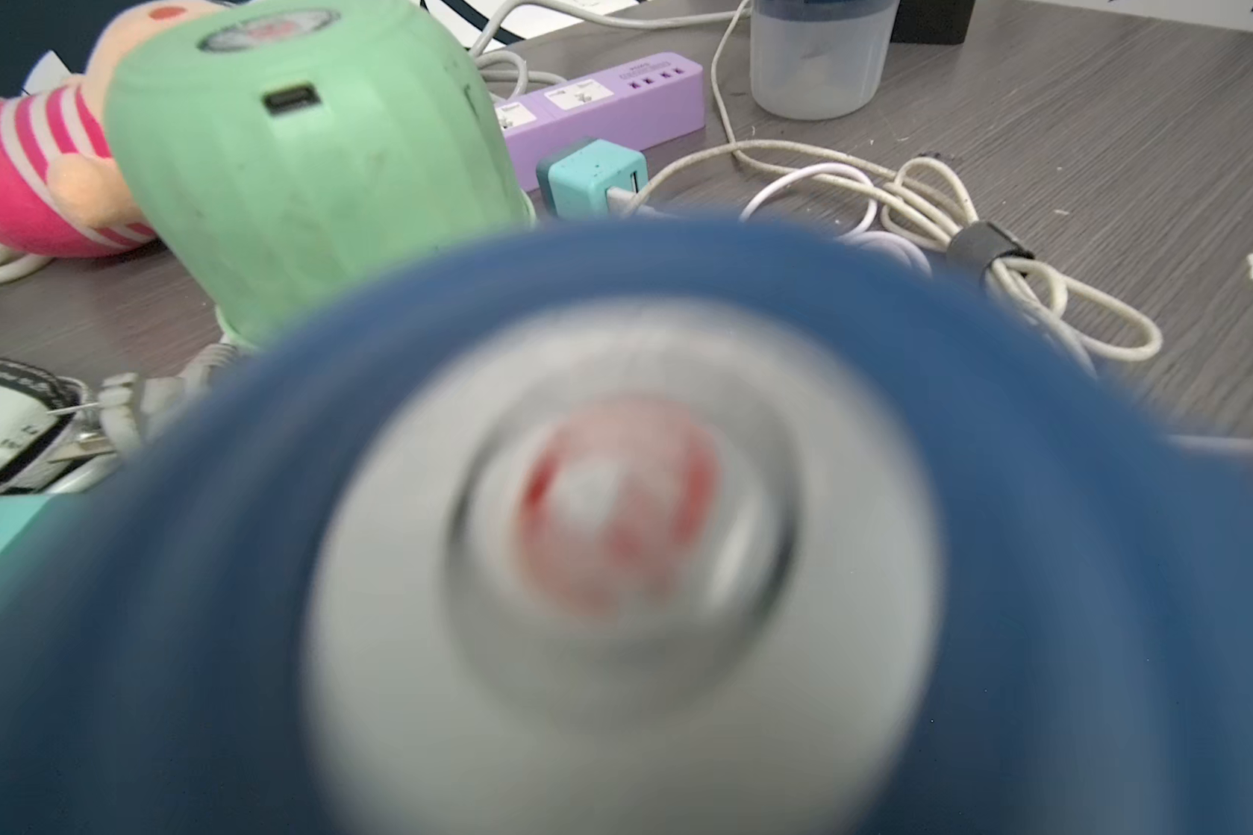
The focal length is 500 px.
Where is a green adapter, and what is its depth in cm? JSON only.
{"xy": [306, 135], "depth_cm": 10.0}
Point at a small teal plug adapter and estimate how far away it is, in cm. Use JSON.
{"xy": [594, 166], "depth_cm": 24.0}
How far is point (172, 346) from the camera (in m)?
0.223
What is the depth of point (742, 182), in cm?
27.7
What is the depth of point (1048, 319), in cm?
18.2
